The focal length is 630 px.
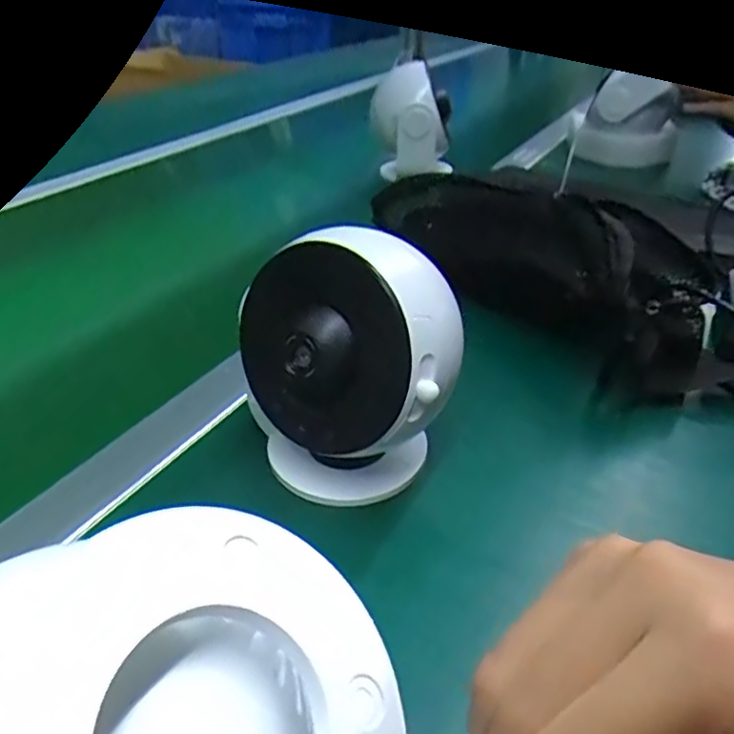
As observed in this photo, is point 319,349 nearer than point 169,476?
Yes

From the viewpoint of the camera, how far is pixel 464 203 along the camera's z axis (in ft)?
1.638

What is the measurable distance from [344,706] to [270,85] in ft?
2.806

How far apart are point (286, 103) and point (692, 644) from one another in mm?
857

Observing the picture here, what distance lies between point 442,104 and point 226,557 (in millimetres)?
633

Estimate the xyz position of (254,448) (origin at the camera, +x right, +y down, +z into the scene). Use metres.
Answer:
(-0.060, 0.043, 0.332)

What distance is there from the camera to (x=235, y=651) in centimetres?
13.7

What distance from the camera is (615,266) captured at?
36.1cm

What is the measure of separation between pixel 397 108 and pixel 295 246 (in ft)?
1.507

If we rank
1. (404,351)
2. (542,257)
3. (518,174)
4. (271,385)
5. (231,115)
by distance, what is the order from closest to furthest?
(404,351) < (271,385) < (542,257) < (518,174) < (231,115)

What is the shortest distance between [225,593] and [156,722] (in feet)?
0.087

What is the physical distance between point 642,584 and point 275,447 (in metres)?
0.229

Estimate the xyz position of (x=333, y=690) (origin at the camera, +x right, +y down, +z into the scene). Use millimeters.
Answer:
(-7, 67, 130)

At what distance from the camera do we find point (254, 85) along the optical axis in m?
0.869

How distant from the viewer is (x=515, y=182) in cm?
65.3

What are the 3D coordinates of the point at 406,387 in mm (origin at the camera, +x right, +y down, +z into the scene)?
(17, 9, 264)

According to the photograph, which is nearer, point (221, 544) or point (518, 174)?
point (221, 544)

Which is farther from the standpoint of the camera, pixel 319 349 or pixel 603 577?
pixel 319 349

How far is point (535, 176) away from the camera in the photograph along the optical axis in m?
0.632

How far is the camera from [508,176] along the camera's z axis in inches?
26.24

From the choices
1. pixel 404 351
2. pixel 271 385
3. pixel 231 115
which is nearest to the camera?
pixel 404 351

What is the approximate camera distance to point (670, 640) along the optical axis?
0.117 m

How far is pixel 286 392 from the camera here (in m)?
0.297
